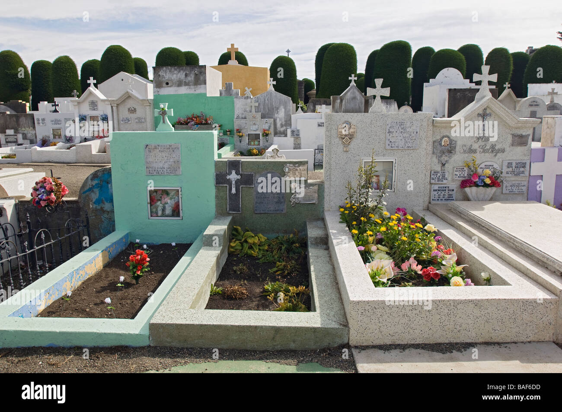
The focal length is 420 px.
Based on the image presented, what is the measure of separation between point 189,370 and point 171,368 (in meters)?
0.16

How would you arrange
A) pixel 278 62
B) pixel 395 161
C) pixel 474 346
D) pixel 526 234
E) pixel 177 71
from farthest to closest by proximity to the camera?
pixel 278 62 > pixel 177 71 > pixel 395 161 > pixel 526 234 > pixel 474 346

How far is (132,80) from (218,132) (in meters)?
10.5

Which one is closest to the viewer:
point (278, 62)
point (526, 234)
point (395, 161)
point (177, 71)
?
point (526, 234)

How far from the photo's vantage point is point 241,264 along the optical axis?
18.7 feet

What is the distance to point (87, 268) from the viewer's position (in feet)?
17.8

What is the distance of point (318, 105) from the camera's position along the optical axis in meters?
20.8

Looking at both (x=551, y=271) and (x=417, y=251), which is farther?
(x=417, y=251)

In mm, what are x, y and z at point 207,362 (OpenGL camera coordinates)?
(-607, -1299, -3498)

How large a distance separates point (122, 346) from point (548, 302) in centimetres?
370

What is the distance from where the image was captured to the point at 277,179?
21.9 feet

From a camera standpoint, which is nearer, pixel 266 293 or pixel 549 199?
pixel 266 293

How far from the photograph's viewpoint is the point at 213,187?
267 inches

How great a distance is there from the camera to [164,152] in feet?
22.1

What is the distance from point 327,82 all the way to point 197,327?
23181 millimetres

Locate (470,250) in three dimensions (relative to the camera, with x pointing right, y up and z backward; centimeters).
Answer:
(213, -50, -475)

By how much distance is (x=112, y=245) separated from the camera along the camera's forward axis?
20.5 ft

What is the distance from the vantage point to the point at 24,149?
17641 millimetres

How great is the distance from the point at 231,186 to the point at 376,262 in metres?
2.98

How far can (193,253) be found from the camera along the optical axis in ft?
18.9

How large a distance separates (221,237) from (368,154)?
2594mm

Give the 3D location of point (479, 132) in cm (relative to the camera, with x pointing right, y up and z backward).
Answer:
(311, 116, -662)

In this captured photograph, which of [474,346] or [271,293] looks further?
[271,293]
